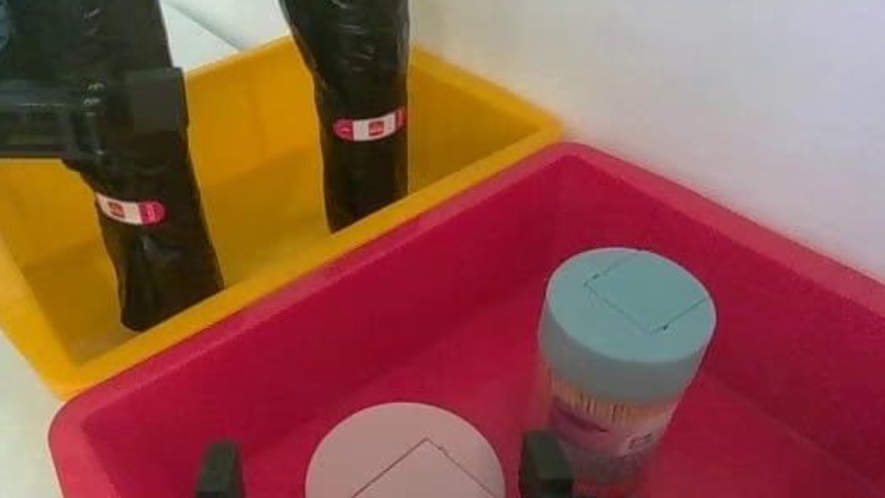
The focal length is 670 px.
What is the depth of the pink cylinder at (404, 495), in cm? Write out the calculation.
Real size ≈ 4.8 cm
Edge pixels: (306, 495), (505, 495)
Size in pixels = 505 - 306 = 199 px
Distance from the camera = focal length × real size / size in pixels = 670 × 4.8 / 199 = 16.2 cm
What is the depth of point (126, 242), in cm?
27.2
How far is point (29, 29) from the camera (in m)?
0.21
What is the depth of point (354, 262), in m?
0.24
